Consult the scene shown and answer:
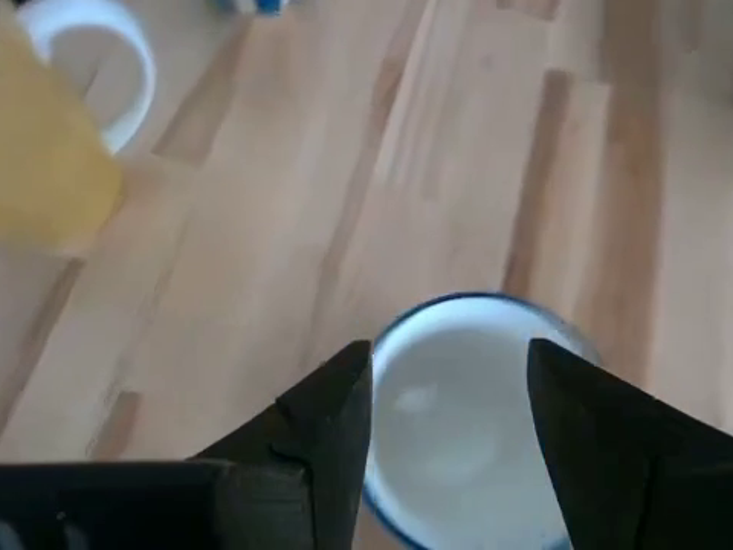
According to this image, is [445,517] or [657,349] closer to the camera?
[445,517]

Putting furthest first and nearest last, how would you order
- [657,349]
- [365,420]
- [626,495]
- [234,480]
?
[657,349], [365,420], [626,495], [234,480]

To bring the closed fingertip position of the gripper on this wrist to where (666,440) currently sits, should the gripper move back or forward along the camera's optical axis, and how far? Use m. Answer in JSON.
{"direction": "back", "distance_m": 0.047}

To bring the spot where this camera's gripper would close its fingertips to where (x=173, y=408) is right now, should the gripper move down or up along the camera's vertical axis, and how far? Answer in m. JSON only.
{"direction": "down", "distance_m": 0.047}

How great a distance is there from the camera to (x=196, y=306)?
0.268 metres

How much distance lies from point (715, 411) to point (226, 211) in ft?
0.950

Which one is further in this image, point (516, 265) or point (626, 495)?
point (516, 265)

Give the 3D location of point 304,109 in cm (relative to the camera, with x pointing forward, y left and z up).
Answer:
(30.4, 3.7, 10.0)

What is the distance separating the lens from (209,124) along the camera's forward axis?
300mm

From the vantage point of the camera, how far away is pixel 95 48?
31.5cm

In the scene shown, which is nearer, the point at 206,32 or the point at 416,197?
the point at 416,197

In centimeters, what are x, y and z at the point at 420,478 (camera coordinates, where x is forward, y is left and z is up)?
(15.0, -1.7, -6.3)

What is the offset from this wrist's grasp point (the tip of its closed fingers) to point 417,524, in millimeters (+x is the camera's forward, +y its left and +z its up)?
(32, 5, -53)

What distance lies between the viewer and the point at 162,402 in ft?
0.831

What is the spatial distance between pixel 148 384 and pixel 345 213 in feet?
0.444

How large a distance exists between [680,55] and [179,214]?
13.38 inches

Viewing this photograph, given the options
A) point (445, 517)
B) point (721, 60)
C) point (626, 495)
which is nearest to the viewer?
point (626, 495)

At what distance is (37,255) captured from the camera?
27.5cm

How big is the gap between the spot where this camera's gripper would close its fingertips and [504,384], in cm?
6.5

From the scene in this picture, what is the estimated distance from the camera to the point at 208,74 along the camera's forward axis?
0.311 metres

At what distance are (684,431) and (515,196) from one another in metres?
0.240

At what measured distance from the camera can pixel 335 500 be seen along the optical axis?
7.1 cm

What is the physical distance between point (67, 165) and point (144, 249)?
58 millimetres

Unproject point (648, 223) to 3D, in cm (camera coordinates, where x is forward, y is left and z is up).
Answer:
(28.3, -16.9, 3.1)

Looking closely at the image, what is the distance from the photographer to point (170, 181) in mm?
289

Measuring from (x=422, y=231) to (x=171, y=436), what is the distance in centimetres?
16.7

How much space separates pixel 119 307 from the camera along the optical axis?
267 millimetres
